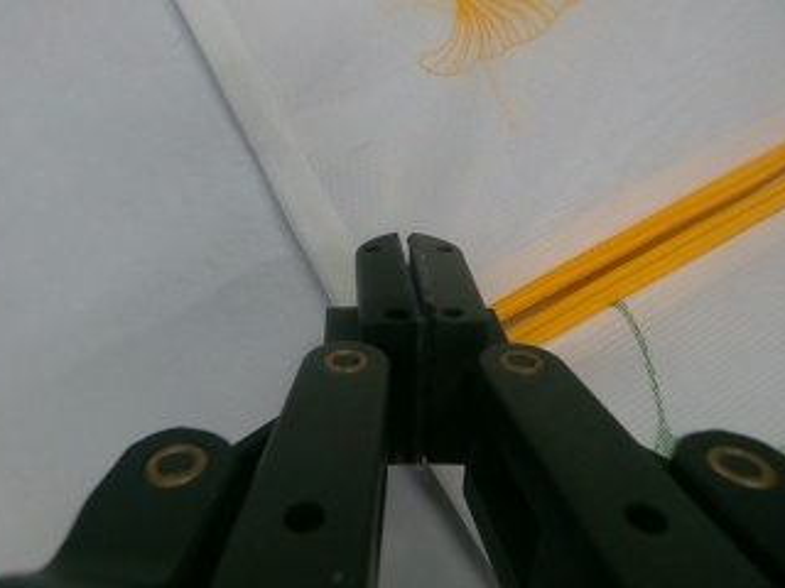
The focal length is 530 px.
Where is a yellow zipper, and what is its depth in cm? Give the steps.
Pixel: (764, 187)
Edges: (688, 197), (716, 246)
Apparent span = sqrt((716 - 688)^2 + (246 - 197)^2) = 56 px
Physical span ≈ 1.3 cm
Depth = focal length * physical span / apparent span = 530 * 1.3 / 56 = 12.3 cm
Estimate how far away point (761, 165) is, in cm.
13.1
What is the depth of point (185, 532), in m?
0.05
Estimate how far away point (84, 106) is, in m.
0.13
